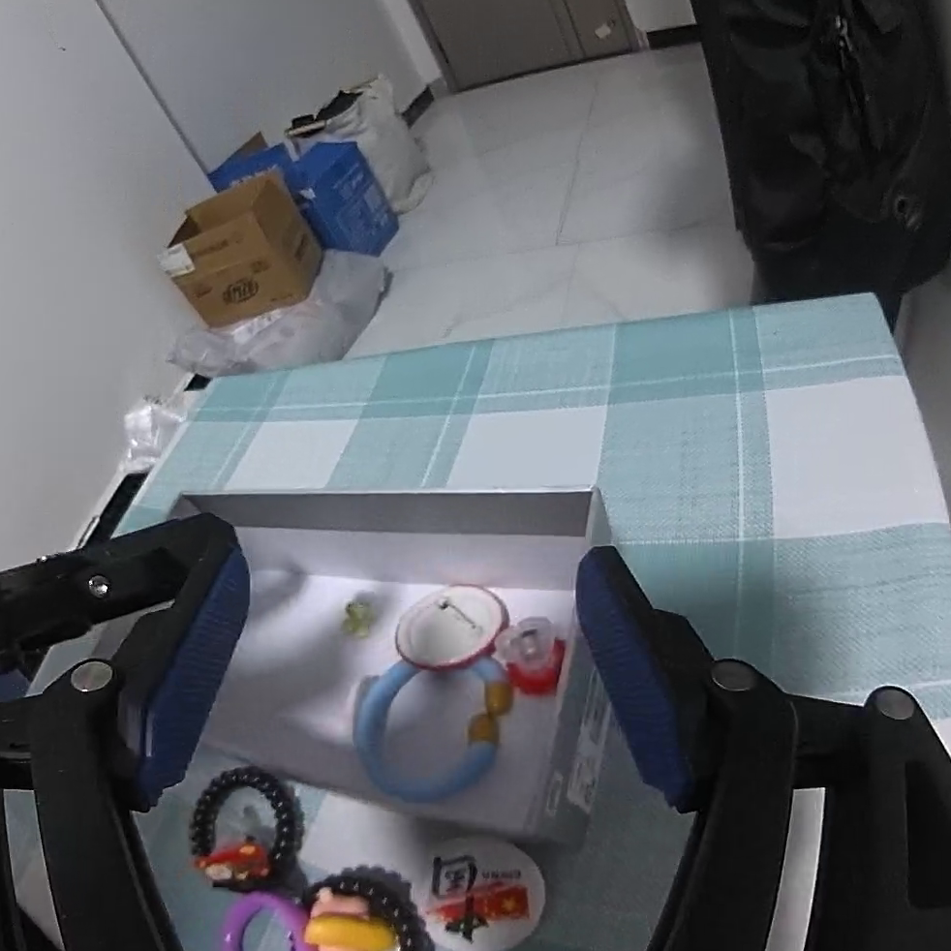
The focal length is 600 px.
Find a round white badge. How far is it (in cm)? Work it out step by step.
Pixel: (455, 623)
Edges: (398, 654), (502, 602)
Size in pixels = √((502 - 398)² + (654 - 602)²) = 116 px
Actual size ≈ 4.3 cm
Depth = focal length × actual size / size in pixels = 600 × 4.3 / 116 = 22.2 cm
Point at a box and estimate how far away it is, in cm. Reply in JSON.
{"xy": [240, 256], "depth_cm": 111.5}
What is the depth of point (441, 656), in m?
0.20
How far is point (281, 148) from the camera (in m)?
1.21
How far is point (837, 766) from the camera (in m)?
0.06
